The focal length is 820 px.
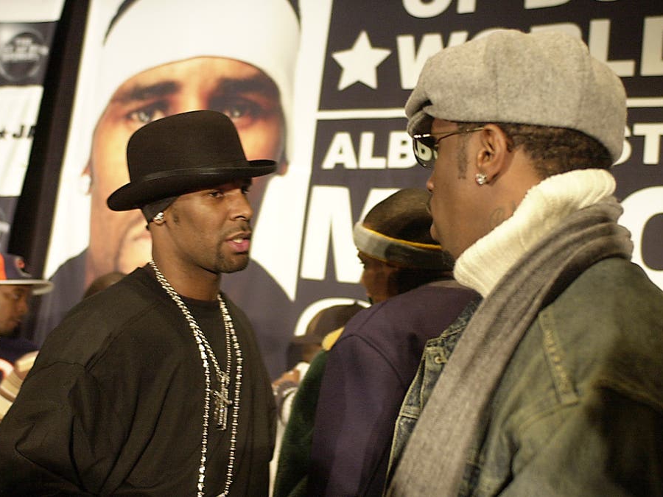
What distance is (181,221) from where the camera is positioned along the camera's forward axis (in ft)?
7.26

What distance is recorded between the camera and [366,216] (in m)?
2.38

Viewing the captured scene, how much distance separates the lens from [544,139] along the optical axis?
50.3 inches

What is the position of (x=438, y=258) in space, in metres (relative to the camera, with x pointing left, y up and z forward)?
(-0.29, -0.03, 2.22)

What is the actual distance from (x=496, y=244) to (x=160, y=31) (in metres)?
4.83

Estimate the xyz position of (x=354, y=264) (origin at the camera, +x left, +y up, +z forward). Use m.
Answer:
(-0.14, -0.10, 4.96)

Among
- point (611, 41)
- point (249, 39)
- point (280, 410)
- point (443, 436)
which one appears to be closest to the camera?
point (443, 436)

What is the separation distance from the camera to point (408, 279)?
7.39ft

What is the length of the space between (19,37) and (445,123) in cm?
523

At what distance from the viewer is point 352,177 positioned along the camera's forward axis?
5.05m

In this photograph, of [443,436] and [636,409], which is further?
[443,436]

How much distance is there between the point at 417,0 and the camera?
5.13 m

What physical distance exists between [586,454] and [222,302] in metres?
1.53

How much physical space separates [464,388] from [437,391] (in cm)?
7

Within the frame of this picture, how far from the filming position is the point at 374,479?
1.87 metres

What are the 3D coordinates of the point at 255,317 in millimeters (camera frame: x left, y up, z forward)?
(472, -429, 5120)

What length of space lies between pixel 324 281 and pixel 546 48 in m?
3.83

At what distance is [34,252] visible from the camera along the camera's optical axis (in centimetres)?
575

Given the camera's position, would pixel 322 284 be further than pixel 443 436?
Yes

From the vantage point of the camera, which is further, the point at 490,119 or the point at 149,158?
the point at 149,158

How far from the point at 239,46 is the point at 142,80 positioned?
2.40 feet

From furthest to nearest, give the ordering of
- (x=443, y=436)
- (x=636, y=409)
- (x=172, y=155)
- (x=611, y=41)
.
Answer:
(x=611, y=41)
(x=172, y=155)
(x=443, y=436)
(x=636, y=409)

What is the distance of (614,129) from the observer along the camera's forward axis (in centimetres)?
130
